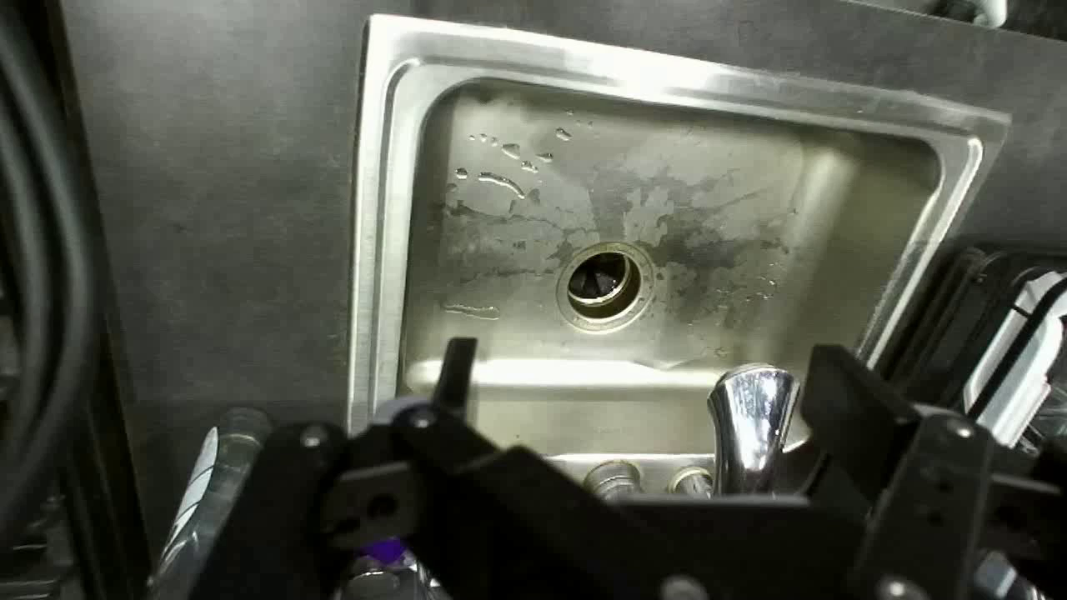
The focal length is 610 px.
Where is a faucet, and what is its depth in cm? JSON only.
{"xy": [753, 417], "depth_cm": 39.6}
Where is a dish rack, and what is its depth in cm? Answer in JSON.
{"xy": [946, 312], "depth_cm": 58.6}
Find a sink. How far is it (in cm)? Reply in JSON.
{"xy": [380, 232], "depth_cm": 46.4}
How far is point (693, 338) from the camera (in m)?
0.76
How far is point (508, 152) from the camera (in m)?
0.58
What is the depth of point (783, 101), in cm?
48.1
